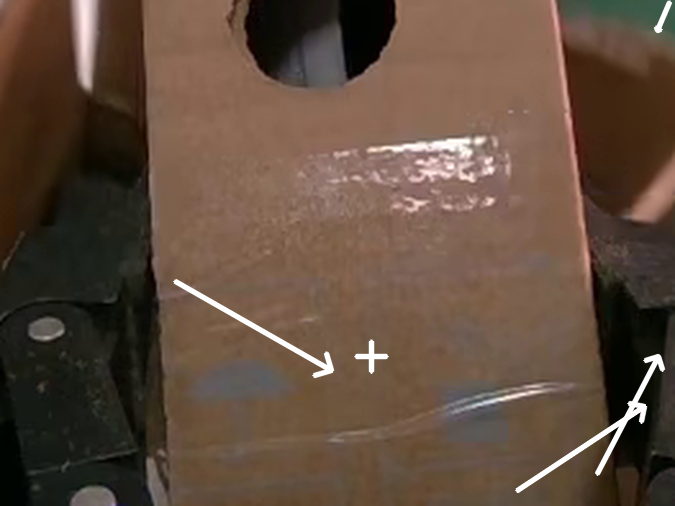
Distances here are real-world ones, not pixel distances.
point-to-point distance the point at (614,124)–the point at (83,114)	261 mm.
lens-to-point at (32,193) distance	515 mm.
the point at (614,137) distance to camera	496 mm.
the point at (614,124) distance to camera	491 mm.
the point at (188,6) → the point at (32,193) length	403 mm.
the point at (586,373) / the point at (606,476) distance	11 mm.
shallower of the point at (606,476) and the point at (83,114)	The point at (606,476).
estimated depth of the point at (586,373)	127 mm.
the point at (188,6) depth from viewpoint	131 mm.
